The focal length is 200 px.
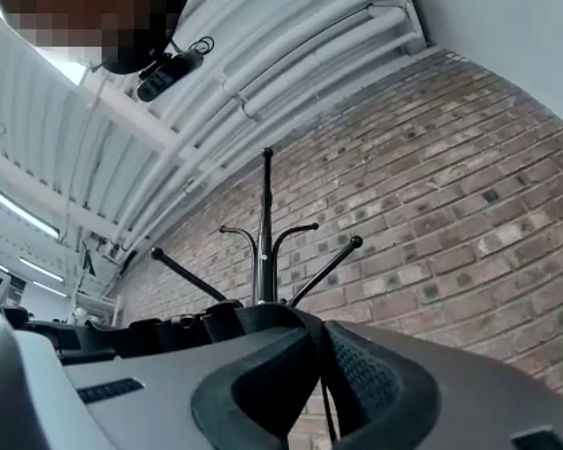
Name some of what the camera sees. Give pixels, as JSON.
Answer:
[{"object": "strap", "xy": [329, 418]}]

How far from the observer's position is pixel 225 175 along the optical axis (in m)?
1.54

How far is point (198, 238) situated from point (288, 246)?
2.783ft

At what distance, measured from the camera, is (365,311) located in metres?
0.48

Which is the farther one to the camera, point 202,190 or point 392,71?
point 202,190

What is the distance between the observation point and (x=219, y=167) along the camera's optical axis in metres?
1.43

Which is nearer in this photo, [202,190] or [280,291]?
[280,291]

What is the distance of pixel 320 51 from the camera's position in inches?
31.46

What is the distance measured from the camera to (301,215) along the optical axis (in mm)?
800

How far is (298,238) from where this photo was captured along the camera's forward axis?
29.66 inches

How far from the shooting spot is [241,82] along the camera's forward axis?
3.066 ft

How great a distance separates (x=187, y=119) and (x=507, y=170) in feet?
6.32

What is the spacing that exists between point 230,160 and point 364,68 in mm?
1068

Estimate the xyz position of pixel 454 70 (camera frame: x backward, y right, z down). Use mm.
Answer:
(-572, 764, -734)

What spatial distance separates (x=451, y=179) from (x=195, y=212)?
1690 mm

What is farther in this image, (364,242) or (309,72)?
(309,72)

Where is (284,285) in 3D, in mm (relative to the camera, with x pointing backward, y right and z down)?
(-704, 6, 213)

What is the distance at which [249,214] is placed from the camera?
106.3 centimetres
